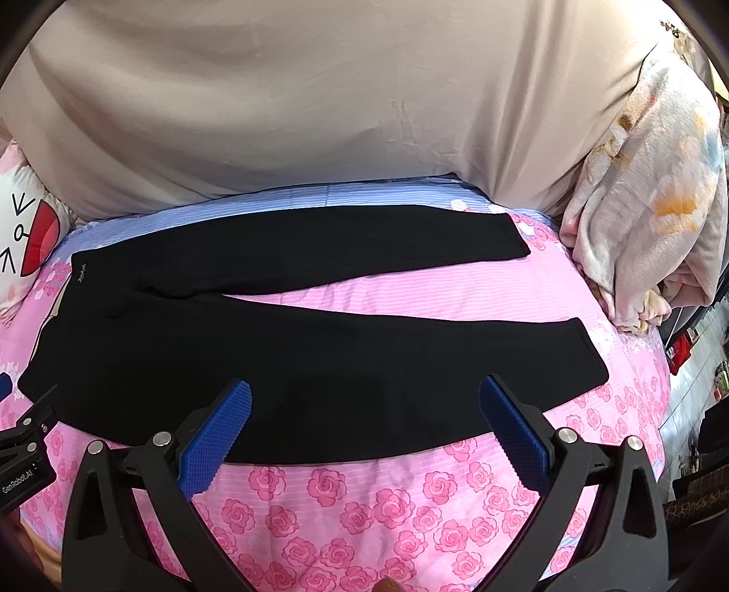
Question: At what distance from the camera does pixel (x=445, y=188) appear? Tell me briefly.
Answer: The camera depth at pixel (x=445, y=188) is 525 millimeters.

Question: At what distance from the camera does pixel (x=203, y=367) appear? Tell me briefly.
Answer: The camera depth at pixel (x=203, y=367) is 237 millimeters.

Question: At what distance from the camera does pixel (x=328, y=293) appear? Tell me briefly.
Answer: The camera depth at pixel (x=328, y=293) is 354 millimeters.

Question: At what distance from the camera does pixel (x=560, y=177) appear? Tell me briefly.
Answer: The camera depth at pixel (x=560, y=177) is 432 millimeters.

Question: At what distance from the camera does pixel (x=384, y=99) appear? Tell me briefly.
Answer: The camera depth at pixel (x=384, y=99) is 317 millimeters.

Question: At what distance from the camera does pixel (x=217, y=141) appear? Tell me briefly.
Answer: The camera depth at pixel (x=217, y=141) is 323 millimeters.

